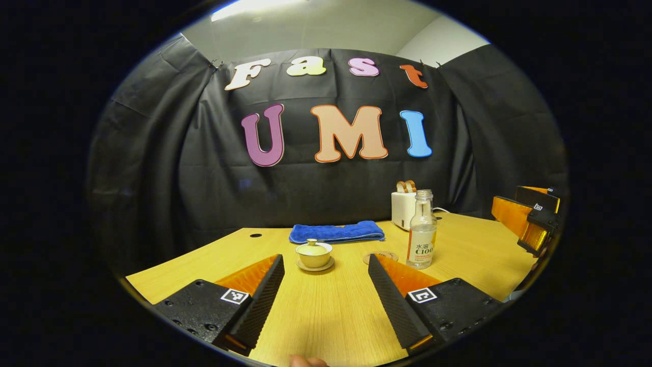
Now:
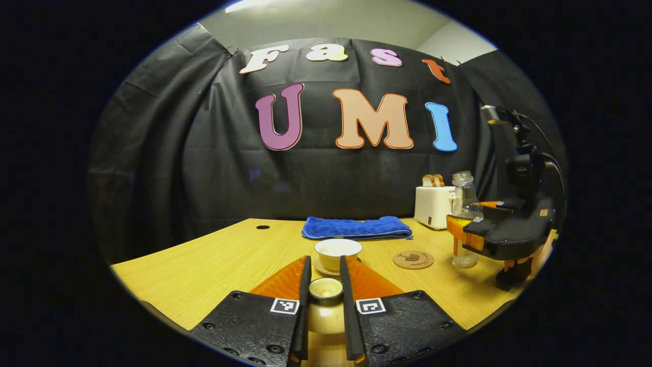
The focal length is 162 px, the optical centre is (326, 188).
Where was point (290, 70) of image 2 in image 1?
[272, 87]
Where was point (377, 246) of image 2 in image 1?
[352, 248]
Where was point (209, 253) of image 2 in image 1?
[212, 259]
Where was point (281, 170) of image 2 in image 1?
[269, 184]
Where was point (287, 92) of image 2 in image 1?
[268, 112]
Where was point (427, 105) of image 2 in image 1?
[401, 113]
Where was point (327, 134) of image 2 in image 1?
[308, 150]
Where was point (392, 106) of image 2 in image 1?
[366, 118]
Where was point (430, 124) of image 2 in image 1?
[405, 132]
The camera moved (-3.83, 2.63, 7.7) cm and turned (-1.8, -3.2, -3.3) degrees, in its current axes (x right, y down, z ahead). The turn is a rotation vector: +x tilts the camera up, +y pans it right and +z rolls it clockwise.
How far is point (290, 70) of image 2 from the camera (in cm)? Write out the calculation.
In image 1: (272, 87)
Lens distortion: too large to triangulate
Depth ≈ 60.7 cm
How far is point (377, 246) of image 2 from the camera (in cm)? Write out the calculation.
In image 1: (352, 248)
Lens distortion: too large to triangulate
Depth ≈ 36.7 cm
